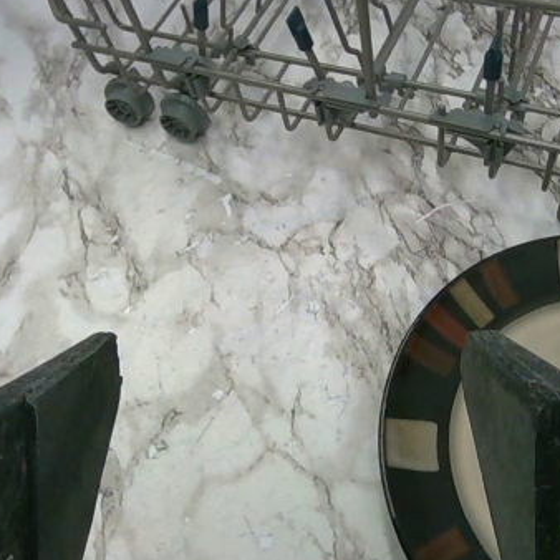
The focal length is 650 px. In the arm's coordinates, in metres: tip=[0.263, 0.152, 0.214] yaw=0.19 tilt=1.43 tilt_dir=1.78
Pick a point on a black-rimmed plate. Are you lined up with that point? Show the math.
Black-rimmed plate: pixel (547, 272)
Going straight down, the gripper lands at: (349, 513)
Error right in the image ≈ 0.110 m
Error up in the image ≈ 0.110 m
Image right, in the arm's axes = (cos(yaw), sin(yaw)) = (cos(0.19), sin(0.19)) = (0.982, 0.189)
Image up, in the arm's axes = (-sin(yaw), cos(yaw)) = (-0.189, 0.982)
Move = error right · image right + error up · image up = 0.110 · (0.982, 0.189) + 0.110 · (-0.189, 0.982) = (0.087, 0.129) m
Target = tip + move = (0.263, 0.152) + (0.087, 0.129) = (0.350, 0.281) m
Length of the move = √(0.087² + 0.129²) = 0.156 m
Lined up (within 0.02 m)? 0.156 ≥ 0.02, so no
